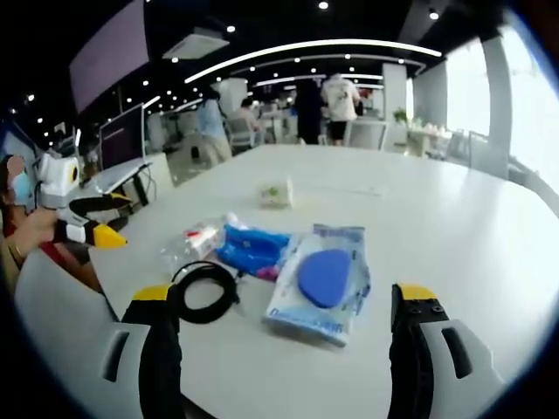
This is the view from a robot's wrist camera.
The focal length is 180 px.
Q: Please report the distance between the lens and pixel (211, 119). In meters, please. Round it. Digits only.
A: 2.5
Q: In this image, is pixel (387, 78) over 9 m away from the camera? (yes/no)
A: No.
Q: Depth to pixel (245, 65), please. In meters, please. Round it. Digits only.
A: 4.2
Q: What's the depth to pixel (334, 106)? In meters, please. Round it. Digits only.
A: 2.3
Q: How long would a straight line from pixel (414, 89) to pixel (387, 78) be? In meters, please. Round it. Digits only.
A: 1.0
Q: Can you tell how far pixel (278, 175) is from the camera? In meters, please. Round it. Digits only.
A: 0.7
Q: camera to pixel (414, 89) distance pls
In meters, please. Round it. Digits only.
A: 3.8
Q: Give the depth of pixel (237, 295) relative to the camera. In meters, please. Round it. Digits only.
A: 0.2
